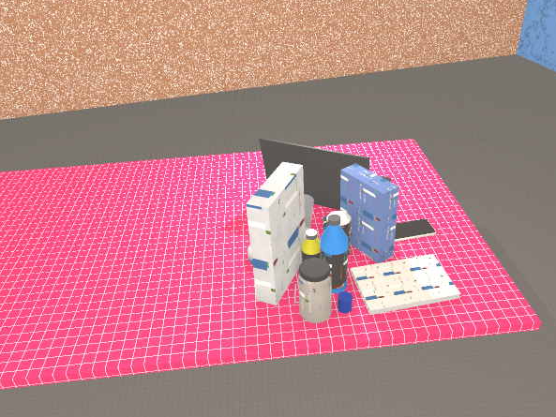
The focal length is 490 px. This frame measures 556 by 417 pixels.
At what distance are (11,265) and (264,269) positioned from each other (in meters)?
0.758

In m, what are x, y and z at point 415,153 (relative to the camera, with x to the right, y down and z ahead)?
(0.520, -0.208, 1.833)

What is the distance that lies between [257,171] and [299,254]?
1.810 ft

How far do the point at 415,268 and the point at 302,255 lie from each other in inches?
11.79

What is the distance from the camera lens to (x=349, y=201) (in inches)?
52.37

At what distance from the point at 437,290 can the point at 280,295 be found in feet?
1.273

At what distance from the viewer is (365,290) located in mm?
1220

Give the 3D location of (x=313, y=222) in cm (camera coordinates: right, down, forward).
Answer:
(10.9, 4.3, 150.1)

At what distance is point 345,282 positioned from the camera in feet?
4.060

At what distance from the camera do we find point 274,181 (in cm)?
114.9

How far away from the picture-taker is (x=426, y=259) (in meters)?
1.305

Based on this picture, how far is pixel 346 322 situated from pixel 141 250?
2.095 feet

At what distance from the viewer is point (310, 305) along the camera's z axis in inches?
44.34

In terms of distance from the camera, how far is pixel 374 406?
1.655 metres

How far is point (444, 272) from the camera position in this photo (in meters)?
1.258

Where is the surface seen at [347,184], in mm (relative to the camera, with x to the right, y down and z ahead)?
(186, -65, 1308)

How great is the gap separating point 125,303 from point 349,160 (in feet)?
2.329

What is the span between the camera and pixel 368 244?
1325 millimetres
